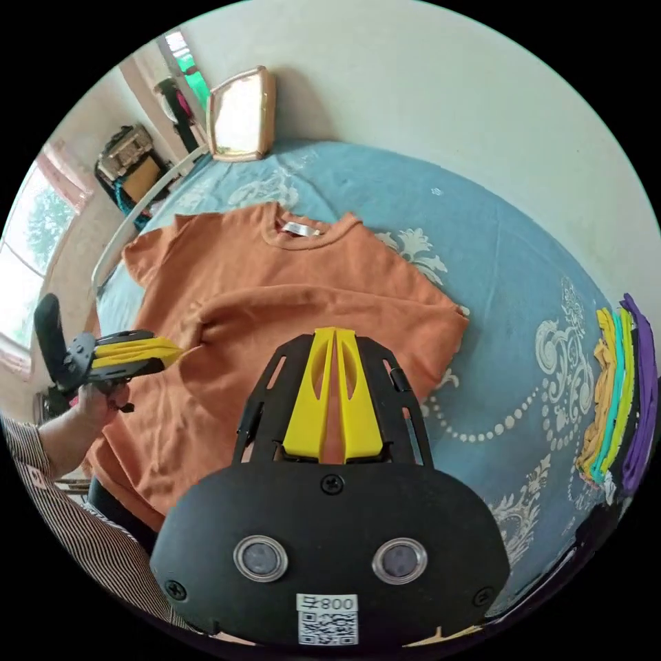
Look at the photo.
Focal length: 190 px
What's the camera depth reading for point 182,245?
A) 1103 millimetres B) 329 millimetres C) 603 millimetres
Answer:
B
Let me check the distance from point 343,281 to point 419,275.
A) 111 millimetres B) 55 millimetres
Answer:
A
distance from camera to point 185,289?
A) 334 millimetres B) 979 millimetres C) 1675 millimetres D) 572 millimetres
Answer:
A
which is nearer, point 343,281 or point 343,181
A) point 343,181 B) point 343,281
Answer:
B
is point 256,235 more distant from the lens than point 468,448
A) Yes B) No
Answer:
A
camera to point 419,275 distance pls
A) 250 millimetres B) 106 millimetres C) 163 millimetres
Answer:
A
